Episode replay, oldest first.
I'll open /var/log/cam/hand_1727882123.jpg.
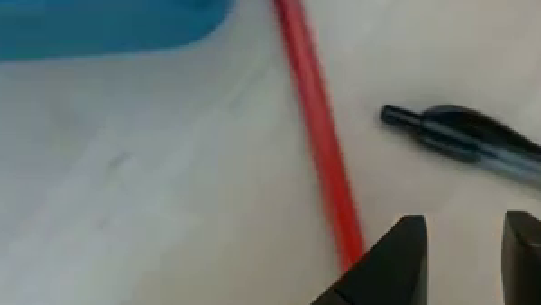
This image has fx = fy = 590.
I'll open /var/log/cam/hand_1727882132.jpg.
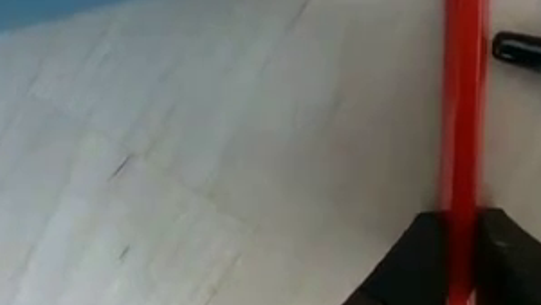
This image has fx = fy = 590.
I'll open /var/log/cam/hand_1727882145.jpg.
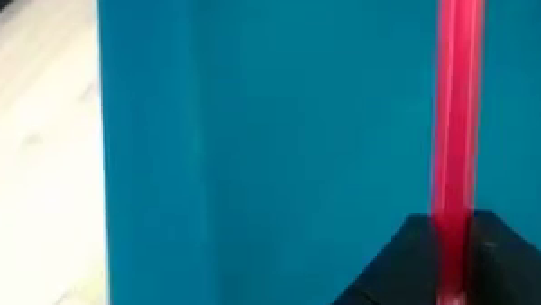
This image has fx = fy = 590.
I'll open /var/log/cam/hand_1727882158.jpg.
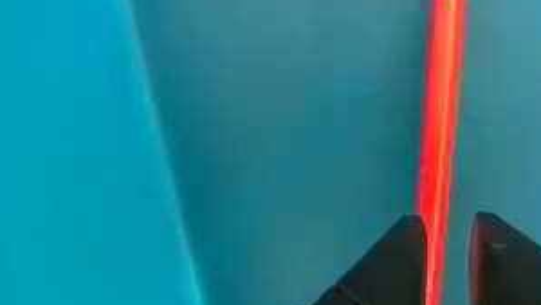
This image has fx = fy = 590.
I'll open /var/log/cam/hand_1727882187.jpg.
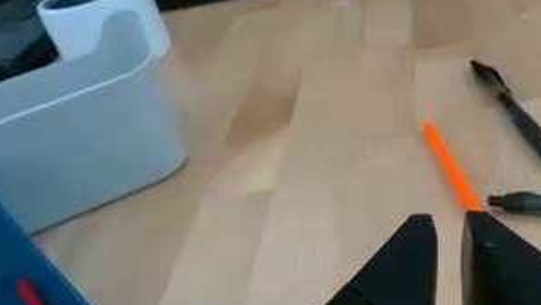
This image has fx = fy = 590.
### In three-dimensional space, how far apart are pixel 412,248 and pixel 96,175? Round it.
~34 cm

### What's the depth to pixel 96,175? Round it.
~40 cm

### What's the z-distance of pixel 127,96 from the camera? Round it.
~38 cm

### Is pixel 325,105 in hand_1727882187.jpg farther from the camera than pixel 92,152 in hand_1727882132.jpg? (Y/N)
Y

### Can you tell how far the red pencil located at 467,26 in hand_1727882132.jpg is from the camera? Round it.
~9 cm

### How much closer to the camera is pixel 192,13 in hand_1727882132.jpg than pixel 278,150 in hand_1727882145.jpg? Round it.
12 cm

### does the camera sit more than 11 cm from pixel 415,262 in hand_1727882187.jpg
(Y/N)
N

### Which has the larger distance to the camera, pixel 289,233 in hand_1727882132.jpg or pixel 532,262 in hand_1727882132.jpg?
pixel 289,233 in hand_1727882132.jpg

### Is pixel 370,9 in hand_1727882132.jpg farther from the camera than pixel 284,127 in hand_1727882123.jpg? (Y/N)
N

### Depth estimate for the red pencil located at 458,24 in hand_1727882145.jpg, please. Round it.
~9 cm

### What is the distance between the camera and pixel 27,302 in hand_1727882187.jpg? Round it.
~34 cm

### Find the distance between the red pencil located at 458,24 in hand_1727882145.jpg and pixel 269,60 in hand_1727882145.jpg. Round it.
~14 cm

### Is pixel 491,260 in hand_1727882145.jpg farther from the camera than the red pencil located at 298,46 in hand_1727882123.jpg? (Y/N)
N

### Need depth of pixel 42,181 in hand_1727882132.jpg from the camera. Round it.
~11 cm

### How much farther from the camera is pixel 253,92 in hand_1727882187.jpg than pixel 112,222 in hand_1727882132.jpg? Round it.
38 cm

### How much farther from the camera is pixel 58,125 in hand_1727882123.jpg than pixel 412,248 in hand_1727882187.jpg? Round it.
7 cm

